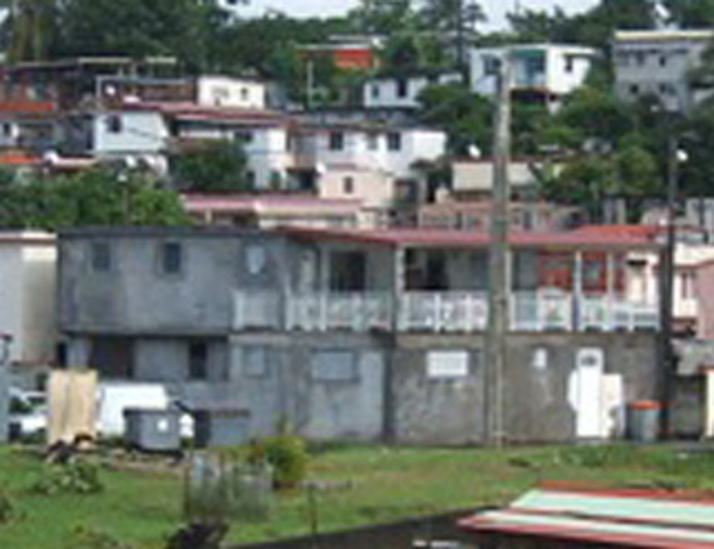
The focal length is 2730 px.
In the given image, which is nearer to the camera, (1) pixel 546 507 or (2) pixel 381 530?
(1) pixel 546 507

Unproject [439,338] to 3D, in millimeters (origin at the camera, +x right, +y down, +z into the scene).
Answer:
(1930, 1513, 63998)

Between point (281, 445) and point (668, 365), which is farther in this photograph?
point (668, 365)

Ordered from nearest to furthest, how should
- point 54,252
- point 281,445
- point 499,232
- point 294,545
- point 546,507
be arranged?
point 546,507
point 294,545
point 281,445
point 499,232
point 54,252

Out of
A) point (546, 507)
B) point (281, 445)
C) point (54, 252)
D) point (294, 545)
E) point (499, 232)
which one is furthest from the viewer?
point (54, 252)

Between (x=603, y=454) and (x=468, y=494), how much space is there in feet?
26.2

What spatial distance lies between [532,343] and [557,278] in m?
5.36

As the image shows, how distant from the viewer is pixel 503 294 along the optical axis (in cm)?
5963

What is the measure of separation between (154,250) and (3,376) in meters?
11.3

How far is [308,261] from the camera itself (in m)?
66.7

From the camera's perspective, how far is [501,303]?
5944 centimetres

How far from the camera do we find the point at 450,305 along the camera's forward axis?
64.5 meters

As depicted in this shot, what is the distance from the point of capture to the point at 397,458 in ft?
186

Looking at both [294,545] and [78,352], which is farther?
[78,352]

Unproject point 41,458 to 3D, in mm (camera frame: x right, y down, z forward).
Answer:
(-5967, 3486, 51443)

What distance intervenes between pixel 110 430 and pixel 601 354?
13.7 meters

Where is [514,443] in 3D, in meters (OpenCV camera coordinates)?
(3.69, 3.94, 63.63)

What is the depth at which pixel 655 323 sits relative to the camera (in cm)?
6723

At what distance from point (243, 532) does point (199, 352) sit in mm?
24060

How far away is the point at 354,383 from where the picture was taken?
63.8 meters

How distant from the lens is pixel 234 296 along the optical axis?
215 ft

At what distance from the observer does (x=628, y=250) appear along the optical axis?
6991 cm

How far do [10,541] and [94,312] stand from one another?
2952 centimetres
